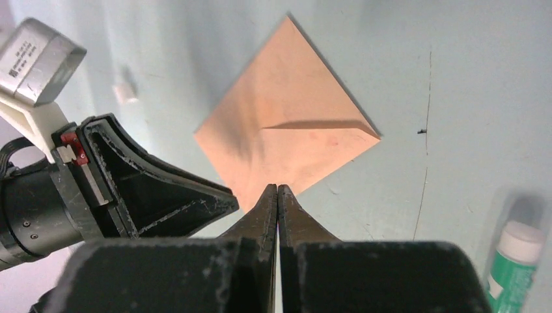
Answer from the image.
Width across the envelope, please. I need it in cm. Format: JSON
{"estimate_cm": 11.2}
